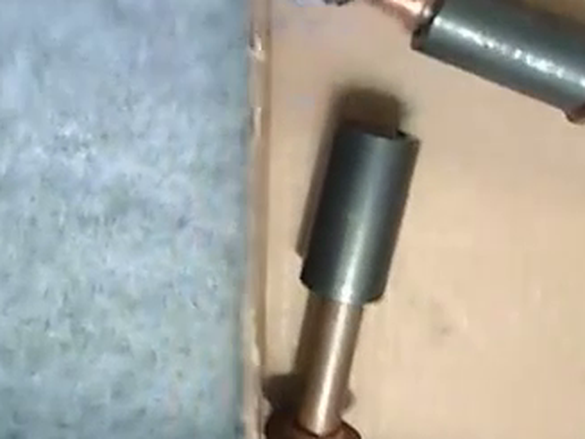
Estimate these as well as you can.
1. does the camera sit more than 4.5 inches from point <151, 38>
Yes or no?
Yes.
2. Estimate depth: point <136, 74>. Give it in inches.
About 6.4 inches.
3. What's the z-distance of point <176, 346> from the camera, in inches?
About 7.0 inches.
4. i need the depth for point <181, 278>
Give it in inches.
About 6.9 inches.
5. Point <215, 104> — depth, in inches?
About 6.5 inches.
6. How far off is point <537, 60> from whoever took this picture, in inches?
About 5.9 inches.
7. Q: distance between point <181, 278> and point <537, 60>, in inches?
About 3.3 inches.
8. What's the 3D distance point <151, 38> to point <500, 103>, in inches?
About 2.9 inches.
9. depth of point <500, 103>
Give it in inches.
About 6.6 inches.
